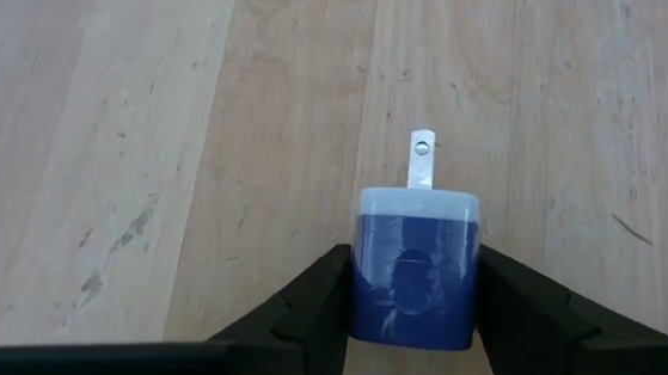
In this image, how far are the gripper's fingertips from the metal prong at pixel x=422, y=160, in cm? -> Right now, the metal prong at pixel x=422, y=160 is 3.1 cm from the gripper tips.
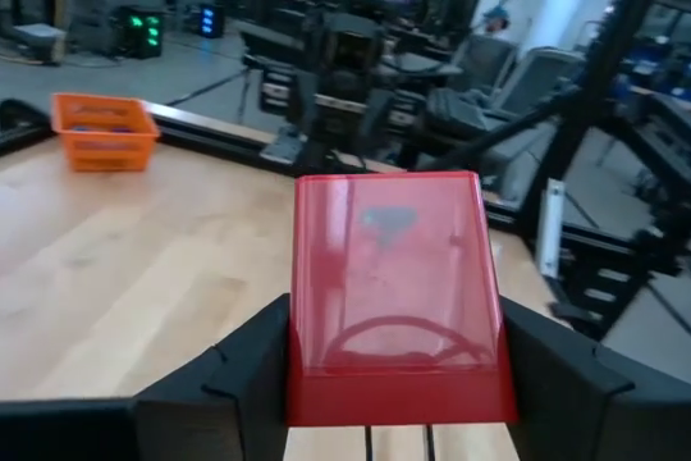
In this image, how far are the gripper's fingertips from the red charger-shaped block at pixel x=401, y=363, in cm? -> Right now, the red charger-shaped block at pixel x=401, y=363 is 2.9 cm from the gripper tips.
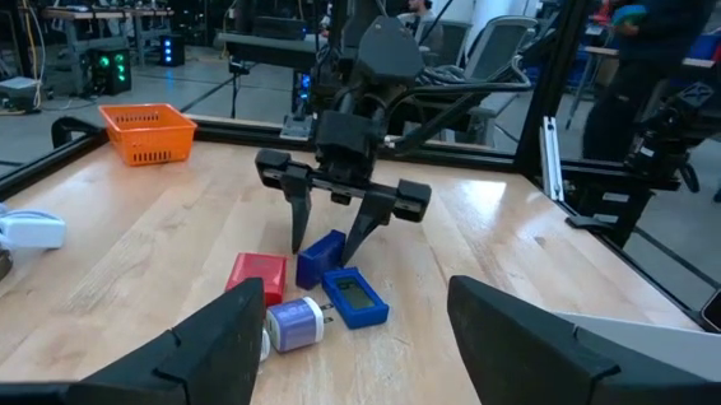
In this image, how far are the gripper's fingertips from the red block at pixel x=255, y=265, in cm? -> Right now, the red block at pixel x=255, y=265 is 25.6 cm from the gripper tips.
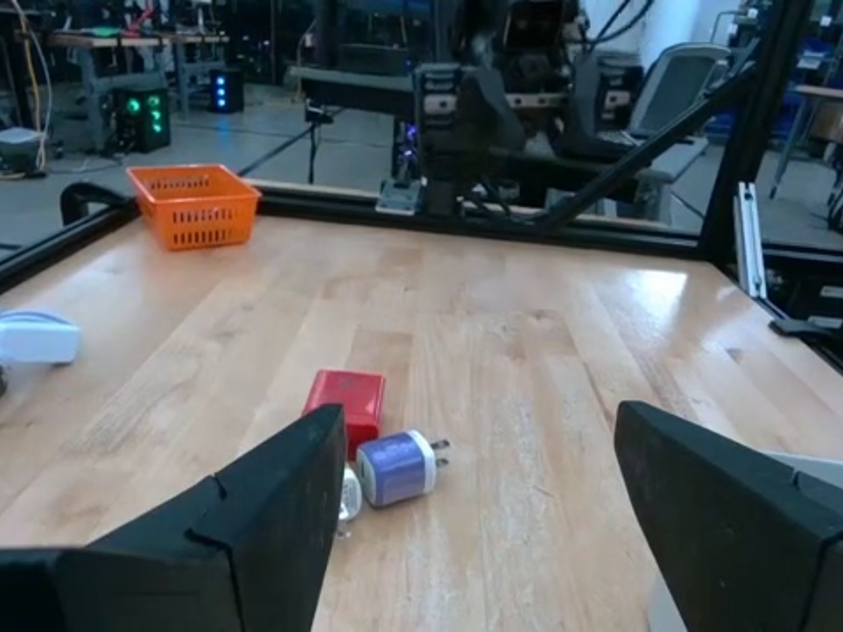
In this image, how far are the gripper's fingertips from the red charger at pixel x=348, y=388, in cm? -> Right now, the red charger at pixel x=348, y=388 is 24.4 cm from the gripper tips.
